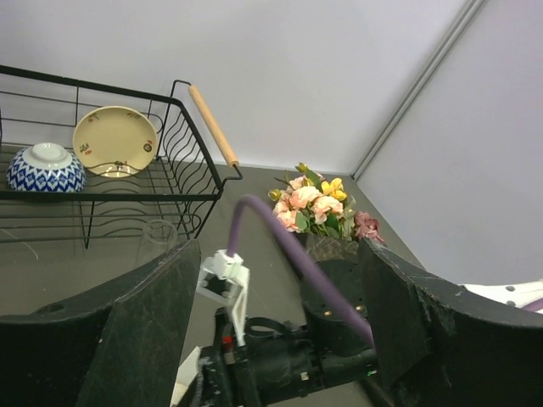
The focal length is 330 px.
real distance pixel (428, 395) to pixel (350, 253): 61.5 centimetres
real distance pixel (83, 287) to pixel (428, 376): 52.5 centimetres
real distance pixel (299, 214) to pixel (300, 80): 34.9 centimetres
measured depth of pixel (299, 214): 73.4 centimetres
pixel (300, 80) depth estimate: 83.4 centimetres
